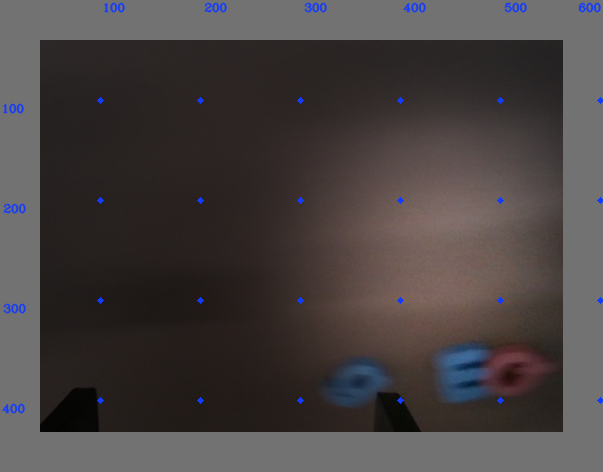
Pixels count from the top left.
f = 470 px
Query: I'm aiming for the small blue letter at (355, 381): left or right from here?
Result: Right.
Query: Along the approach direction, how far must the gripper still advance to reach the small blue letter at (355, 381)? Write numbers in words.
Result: Eleven centimetres.
